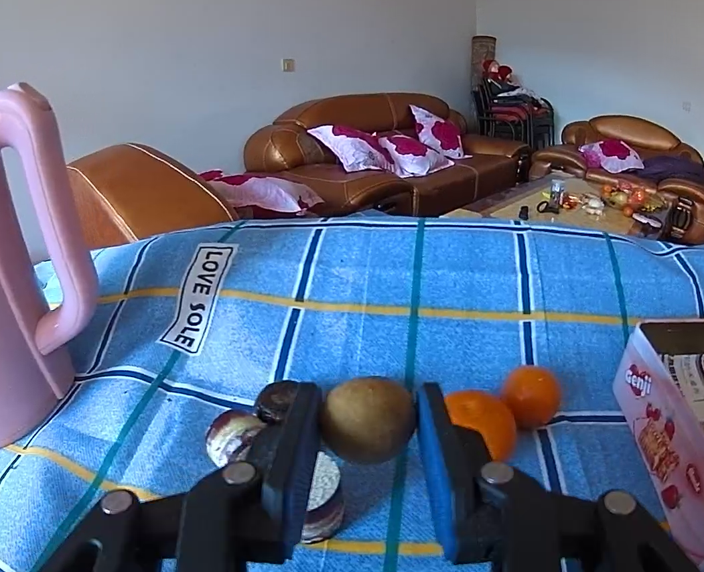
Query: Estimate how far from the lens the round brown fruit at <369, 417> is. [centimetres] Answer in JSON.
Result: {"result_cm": 10.7}
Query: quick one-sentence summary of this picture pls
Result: A gripper holds a round brown fruit over a blue checked cloth with two orange fruits, a pink box and a pink jug-like container nearby, and brown sofas in the room behind.
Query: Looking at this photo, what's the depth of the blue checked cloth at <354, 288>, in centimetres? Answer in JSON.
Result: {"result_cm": 28.6}
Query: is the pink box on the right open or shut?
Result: It's open at the top.
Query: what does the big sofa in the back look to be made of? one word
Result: Leather
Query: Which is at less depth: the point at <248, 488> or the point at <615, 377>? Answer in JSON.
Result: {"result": "point at <248, 488>"}
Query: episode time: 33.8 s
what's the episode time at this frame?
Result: The episode time is 33.8 s.
